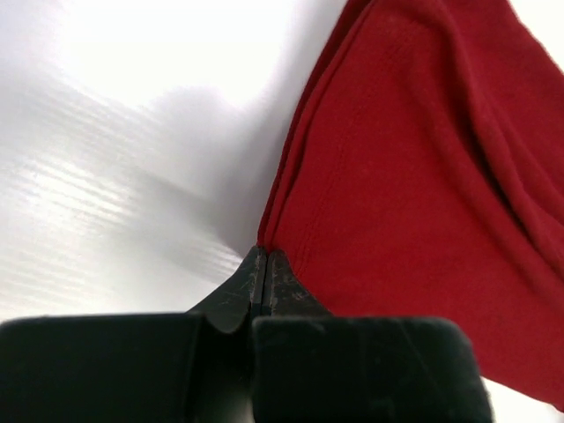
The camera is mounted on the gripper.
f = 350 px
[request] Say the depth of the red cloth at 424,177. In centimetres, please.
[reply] 18.8
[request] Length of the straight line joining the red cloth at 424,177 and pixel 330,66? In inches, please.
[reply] 3.1
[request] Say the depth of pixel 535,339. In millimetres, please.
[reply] 254
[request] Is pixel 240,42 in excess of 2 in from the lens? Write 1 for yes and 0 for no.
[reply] 1
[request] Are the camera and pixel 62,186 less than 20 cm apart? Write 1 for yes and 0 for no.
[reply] 1
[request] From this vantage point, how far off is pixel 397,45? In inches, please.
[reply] 6.5
